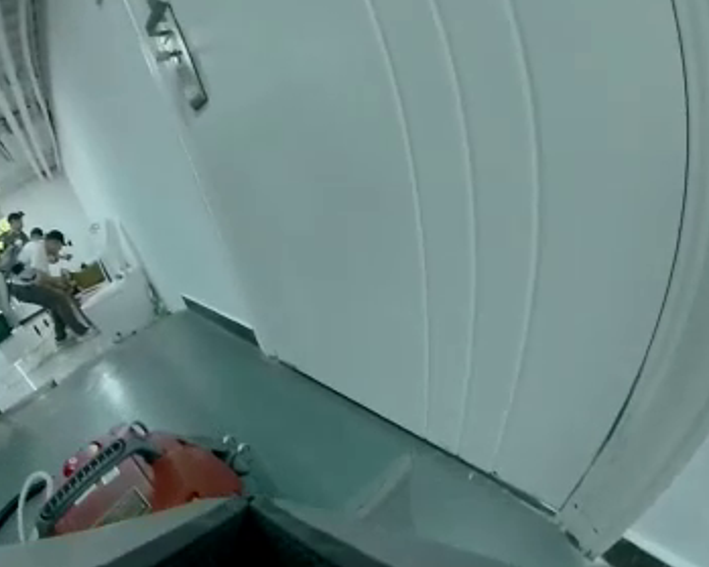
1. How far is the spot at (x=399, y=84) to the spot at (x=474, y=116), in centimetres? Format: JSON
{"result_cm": 10.2}
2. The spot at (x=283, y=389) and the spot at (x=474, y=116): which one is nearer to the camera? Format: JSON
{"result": "spot at (x=474, y=116)"}
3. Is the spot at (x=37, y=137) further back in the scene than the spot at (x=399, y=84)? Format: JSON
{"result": true}
